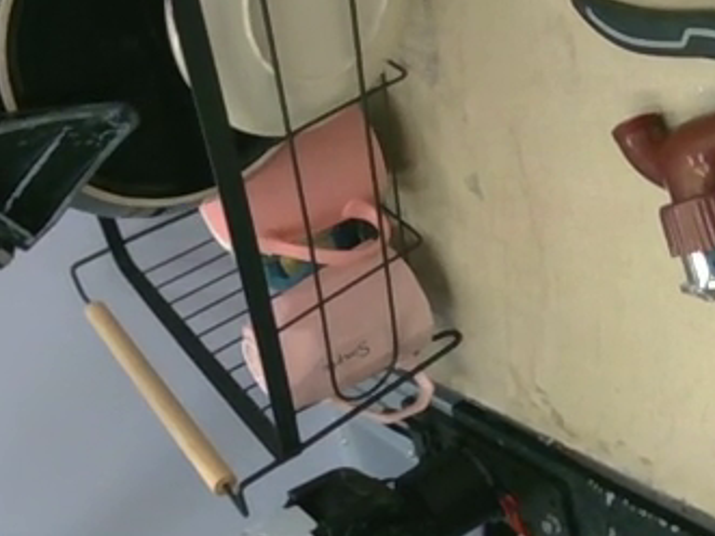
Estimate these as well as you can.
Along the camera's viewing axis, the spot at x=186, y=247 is 86 centimeters out.
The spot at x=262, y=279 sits 51 centimeters from the camera.
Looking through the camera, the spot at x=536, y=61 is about 47 centimeters away.
